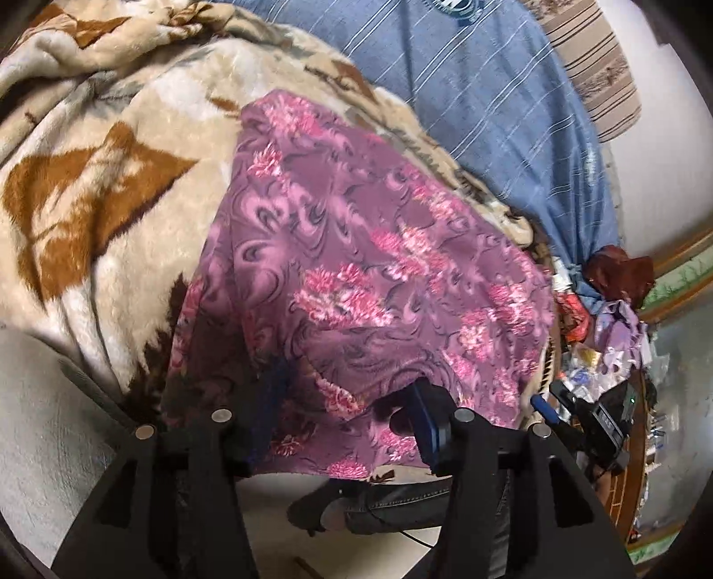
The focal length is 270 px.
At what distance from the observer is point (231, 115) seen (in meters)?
0.175

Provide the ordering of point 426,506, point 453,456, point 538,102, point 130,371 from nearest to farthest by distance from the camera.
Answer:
point 453,456 → point 130,371 → point 426,506 → point 538,102

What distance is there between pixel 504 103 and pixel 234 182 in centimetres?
55.9

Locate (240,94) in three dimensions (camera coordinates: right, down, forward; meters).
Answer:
(-0.091, -0.174, 0.184)

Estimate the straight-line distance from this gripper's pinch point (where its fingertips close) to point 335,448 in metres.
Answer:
0.073

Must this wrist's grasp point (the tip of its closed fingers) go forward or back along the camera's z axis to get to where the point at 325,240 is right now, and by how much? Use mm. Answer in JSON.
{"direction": "forward", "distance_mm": 28}

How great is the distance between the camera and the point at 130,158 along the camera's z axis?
0.384ft

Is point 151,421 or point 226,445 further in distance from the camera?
point 151,421

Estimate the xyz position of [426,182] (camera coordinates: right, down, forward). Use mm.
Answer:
(74, -97, 223)

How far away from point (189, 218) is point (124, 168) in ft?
0.193

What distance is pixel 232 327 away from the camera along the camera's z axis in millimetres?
128

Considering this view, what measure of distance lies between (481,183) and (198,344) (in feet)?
1.930

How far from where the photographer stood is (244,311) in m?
0.127

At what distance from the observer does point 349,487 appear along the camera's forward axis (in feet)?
1.536

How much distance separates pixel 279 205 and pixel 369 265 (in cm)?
6.7

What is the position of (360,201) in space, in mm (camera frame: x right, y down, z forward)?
(12, -63, 184)

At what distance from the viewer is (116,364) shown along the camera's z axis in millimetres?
99

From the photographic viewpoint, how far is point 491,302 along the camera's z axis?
0.823 ft

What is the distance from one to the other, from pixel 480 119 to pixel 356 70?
10.31 inches

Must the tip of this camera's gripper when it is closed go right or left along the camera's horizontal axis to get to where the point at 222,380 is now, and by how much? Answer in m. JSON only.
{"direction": "left", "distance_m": 0.058}

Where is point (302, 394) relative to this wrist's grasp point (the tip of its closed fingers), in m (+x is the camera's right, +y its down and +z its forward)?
(-0.018, 0.012, -0.013)

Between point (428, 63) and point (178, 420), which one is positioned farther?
point (428, 63)

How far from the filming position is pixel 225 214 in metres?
0.143

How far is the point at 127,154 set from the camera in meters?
0.115

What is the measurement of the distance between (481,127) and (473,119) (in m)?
0.025

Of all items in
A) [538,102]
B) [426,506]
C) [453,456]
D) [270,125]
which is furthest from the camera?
[538,102]

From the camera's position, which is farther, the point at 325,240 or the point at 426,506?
the point at 426,506
